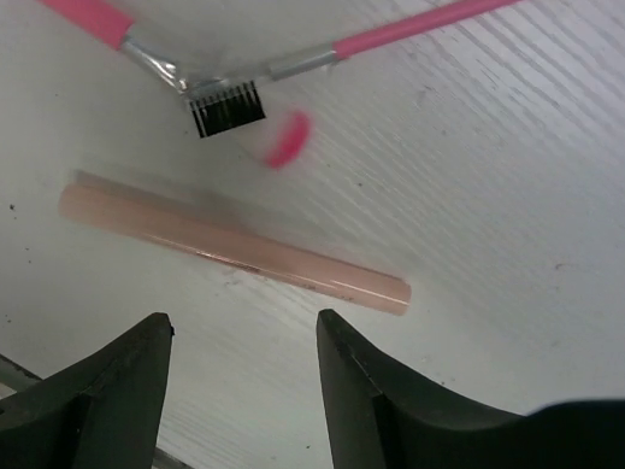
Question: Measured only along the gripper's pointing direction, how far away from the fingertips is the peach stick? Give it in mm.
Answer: About 34 millimetres

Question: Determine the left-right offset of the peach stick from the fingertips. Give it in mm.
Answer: 4 millimetres to the left

